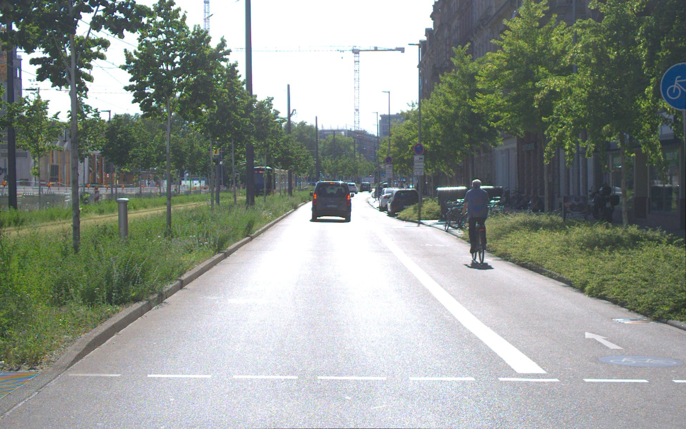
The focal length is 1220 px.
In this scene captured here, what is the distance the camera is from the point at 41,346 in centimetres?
1048

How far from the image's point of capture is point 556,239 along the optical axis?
2602 cm

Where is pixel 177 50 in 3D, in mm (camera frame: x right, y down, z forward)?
(-3518, -3415, 26397)

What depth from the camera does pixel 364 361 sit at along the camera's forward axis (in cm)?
1089

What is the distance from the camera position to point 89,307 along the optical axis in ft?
44.4

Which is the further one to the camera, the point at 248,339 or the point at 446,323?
the point at 446,323

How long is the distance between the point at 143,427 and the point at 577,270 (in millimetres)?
14246

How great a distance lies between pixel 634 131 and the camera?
26243 mm

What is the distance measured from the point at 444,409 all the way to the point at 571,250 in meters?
15.4

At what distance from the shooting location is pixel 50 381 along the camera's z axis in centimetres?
946

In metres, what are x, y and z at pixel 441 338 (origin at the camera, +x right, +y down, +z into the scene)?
(1.04, 1.32, 12.65)

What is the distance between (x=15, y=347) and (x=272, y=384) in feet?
8.58

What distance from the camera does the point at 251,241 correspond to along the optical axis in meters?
31.0

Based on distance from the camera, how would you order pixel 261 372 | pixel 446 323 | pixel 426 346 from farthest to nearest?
pixel 446 323
pixel 426 346
pixel 261 372

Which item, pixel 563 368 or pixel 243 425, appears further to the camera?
pixel 563 368

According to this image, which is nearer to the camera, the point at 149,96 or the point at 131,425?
the point at 131,425

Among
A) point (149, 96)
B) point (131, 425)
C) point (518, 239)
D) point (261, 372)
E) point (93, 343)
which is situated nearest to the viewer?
point (131, 425)

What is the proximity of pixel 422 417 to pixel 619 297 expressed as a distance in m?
9.90

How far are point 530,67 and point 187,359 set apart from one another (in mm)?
26579

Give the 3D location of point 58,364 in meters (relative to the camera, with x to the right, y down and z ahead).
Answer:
(-2.38, 1.29, 10.31)

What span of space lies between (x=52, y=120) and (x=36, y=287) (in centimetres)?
4513

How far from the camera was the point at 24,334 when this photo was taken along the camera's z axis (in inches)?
429

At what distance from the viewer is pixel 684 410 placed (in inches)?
343
